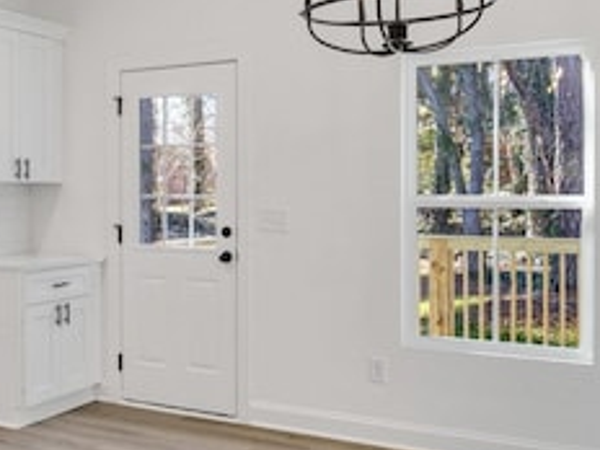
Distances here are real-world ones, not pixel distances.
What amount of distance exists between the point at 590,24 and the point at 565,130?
501 millimetres

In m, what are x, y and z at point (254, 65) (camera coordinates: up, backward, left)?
(0.89, -4.95, 0.27)

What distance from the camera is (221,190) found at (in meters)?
5.10

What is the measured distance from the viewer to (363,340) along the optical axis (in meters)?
4.77

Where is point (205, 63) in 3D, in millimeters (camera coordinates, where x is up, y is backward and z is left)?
(940, -5082, 558)

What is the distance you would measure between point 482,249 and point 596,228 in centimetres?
55

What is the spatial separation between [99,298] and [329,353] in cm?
151

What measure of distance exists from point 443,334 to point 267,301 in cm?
96

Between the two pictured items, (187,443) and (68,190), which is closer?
(187,443)

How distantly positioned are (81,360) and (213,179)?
1366 millimetres

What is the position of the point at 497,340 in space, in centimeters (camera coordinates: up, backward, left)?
(-56, -460, -95)

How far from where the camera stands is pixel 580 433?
14.3 ft

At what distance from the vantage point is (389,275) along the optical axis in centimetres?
470

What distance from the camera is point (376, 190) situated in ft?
15.4

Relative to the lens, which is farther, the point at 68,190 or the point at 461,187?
the point at 68,190

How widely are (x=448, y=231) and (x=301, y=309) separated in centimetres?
89

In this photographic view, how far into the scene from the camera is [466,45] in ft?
14.7

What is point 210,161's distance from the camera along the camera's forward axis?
16.8ft

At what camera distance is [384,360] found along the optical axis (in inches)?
186

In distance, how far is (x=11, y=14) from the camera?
4950 millimetres
